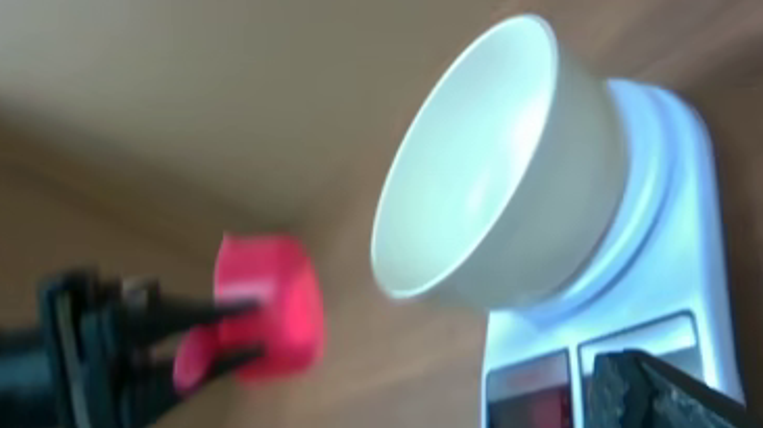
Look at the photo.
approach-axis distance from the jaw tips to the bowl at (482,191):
30.9 centimeters
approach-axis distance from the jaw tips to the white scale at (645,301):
17.4 centimeters
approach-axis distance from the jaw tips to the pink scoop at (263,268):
23.9 centimeters
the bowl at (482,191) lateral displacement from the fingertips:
12.6 centimeters to the right
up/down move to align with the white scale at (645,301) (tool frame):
12.6 centimeters down
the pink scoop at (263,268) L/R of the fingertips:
Left
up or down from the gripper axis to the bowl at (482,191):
Down
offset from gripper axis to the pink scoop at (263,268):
1.2 centimeters to the left, 15.5 centimeters down
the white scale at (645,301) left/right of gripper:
Right
